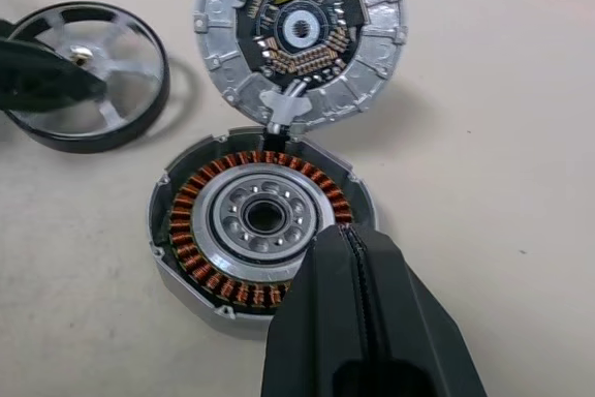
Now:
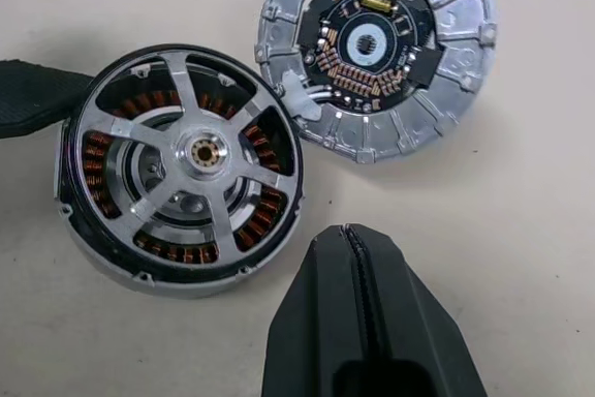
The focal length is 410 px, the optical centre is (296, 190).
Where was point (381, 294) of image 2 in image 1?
on the gripper
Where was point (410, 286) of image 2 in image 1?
on the gripper
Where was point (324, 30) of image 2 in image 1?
moved
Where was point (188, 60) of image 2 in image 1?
moved
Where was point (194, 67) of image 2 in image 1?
moved
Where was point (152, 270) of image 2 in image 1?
moved
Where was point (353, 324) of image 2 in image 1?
on the gripper
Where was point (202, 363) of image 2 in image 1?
out of view
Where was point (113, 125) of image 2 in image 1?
moved
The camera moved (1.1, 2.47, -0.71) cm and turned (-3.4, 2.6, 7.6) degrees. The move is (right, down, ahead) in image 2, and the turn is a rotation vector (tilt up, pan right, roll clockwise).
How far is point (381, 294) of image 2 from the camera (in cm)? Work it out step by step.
In image 1: it moves with the camera, so can't triangulate
Depth by eye ≈ 6.7 cm
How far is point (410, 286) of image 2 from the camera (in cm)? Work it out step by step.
In image 1: it moves with the camera, so can't triangulate
Depth by eye ≈ 6.9 cm
